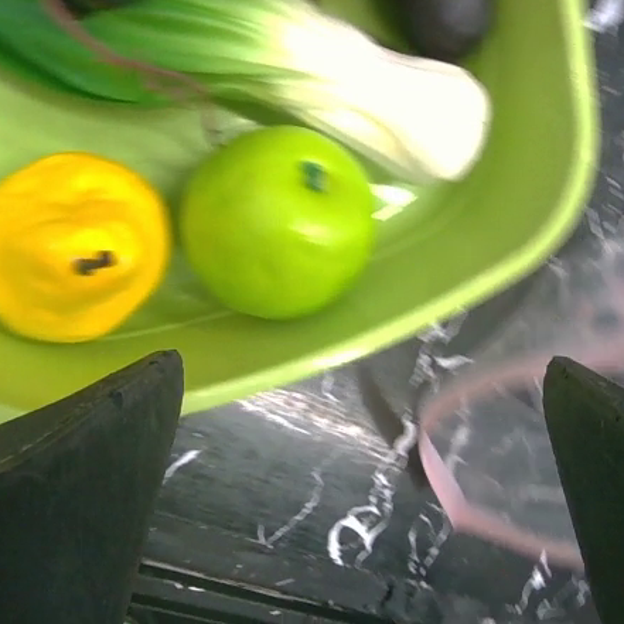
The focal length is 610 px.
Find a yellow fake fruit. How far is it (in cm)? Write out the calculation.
Location: (65, 232)
Edge pixels: (2, 181), (132, 311)
Size in the image = √((132 - 2)² + (311 - 181)²) = 184 px
Physical size ≈ 6.4 cm
Distance from the camera = focal length × physical size / size in the image = 610 × 6.4 / 184 = 21.2 cm
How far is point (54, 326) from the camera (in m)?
0.23
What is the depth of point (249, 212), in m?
0.22
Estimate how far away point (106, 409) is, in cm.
10.7
